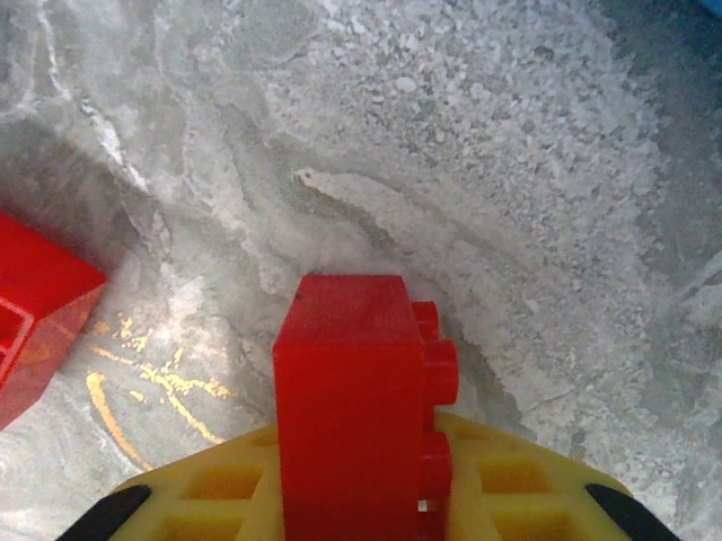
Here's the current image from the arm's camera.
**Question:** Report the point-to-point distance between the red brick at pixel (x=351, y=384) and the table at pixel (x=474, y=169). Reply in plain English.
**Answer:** I'd say 4.5cm.

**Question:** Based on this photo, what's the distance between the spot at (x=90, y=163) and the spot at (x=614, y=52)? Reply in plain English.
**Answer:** That's roughly 9.4cm.

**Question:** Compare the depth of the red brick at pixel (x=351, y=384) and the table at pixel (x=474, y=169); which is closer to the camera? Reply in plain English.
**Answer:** Should be the red brick.

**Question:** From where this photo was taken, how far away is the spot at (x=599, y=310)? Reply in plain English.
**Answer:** It's roughly 8.8cm from the lens.

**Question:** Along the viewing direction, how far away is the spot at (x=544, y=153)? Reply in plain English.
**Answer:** 7.9cm, roughly.

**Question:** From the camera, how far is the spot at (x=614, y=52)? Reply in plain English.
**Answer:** 7.4cm from the camera.

